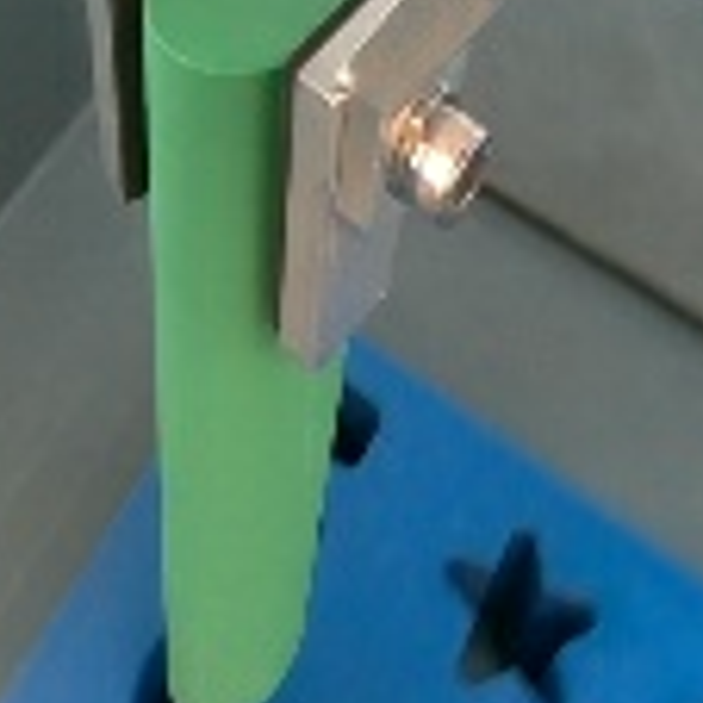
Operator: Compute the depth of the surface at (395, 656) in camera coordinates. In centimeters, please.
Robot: 28.5 cm
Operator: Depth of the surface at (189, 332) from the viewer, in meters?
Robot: 0.145 m
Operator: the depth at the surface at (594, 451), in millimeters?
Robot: 389 mm
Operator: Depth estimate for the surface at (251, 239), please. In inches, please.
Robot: 5.2 in
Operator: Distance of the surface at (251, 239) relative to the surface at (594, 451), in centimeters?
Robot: 28.2 cm
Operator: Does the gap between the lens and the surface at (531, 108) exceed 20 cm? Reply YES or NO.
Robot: YES
